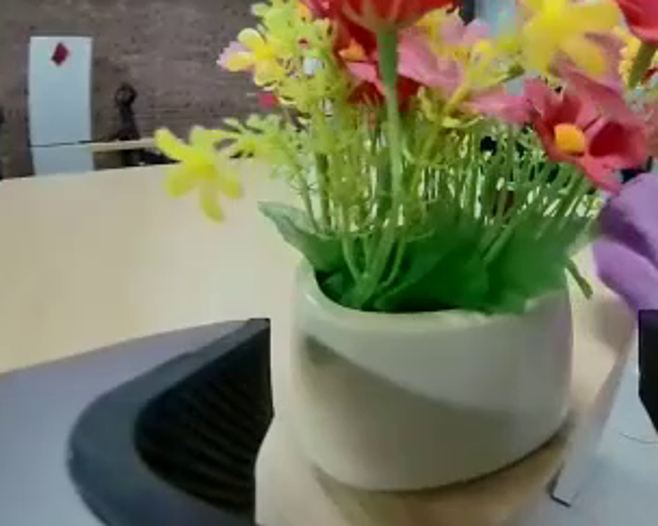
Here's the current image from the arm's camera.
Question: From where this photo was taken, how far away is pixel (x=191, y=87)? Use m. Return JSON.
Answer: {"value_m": 3.39}

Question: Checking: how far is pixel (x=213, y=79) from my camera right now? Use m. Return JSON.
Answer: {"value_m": 3.44}

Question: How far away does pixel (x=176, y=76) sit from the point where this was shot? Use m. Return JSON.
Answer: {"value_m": 3.29}

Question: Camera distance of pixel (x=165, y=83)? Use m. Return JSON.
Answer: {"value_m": 3.27}

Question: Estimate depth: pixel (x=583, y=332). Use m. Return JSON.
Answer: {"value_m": 0.20}

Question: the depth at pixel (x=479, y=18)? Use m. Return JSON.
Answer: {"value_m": 2.07}

